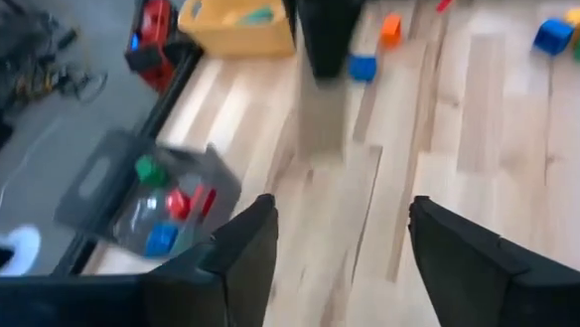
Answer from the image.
Operator: Camera's-eye view: which sideways move, left or right, would carry the gripper clear of the orange block at (x=390, y=29)?
Robot: Left
Operator: Which side of the blue block at (x=554, y=35) is the midpoint between the orange block at (x=390, y=29) and the blue block at (x=554, y=35), right or left?
Robot: Left
Operator: Starting from the centre of the picture, which direction leads away from the blue block at (x=554, y=35), right or left?
Robot: Left
